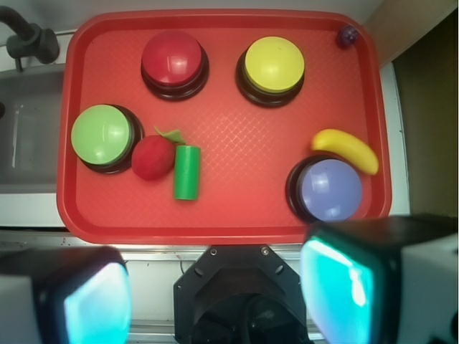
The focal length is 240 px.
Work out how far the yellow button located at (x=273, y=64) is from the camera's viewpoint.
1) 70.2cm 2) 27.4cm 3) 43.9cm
2
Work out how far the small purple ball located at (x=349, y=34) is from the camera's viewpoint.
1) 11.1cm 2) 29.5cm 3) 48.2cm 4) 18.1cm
2
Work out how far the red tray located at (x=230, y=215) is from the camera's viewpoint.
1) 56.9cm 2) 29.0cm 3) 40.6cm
2
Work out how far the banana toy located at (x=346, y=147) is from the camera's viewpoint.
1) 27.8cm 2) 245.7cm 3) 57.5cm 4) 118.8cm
1
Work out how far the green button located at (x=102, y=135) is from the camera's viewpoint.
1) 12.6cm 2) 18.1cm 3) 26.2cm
3
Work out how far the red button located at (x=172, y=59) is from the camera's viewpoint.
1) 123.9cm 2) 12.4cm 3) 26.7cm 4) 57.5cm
3
